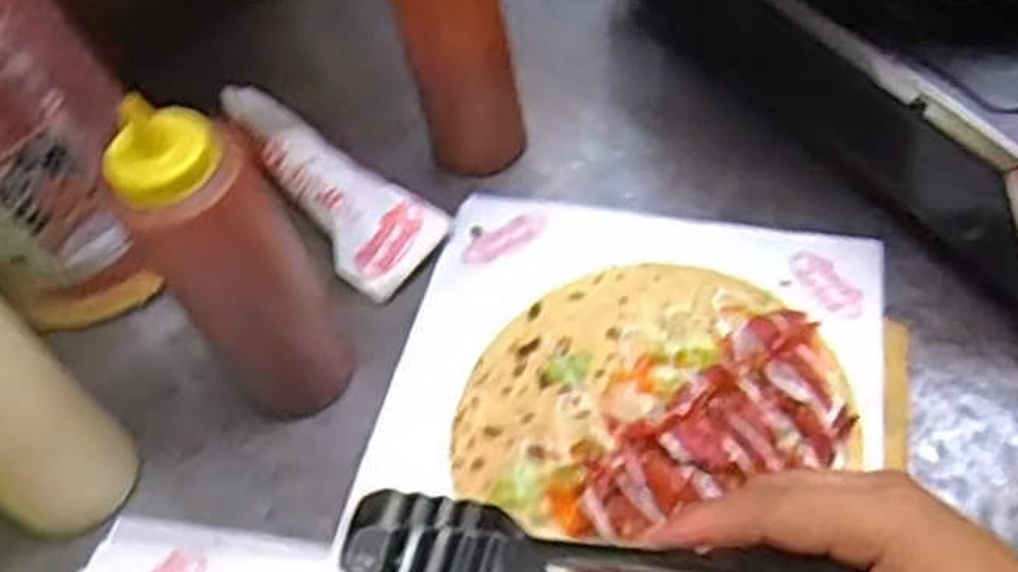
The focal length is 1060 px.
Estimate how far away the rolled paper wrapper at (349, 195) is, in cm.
63.2
